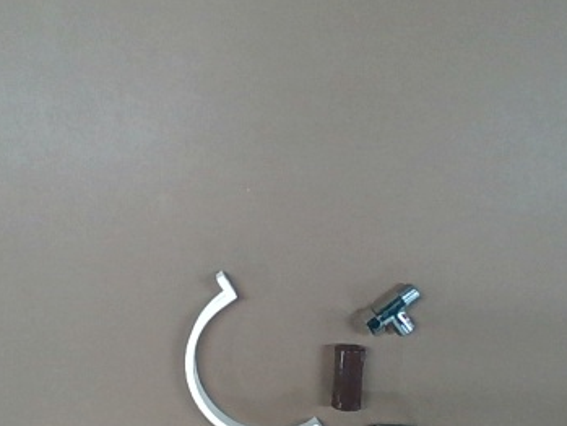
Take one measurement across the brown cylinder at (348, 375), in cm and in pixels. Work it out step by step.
Real size ≈ 6.4 cm
Edge pixels: (346, 410), (351, 346)
Size in the image = √((351 − 346)² + (410 − 346)²) = 64 px
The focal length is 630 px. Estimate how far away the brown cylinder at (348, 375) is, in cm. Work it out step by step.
Depth = focal length × real size / size in the image = 630 × 6.4 / 64 = 63.0 cm
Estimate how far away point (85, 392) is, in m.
0.644
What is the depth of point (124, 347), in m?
0.634
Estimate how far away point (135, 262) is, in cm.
62.0
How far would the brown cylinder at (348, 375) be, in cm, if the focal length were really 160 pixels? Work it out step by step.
Depth = focal length × real size / size in the image = 160 × 6.4 / 64 = 16.0 cm
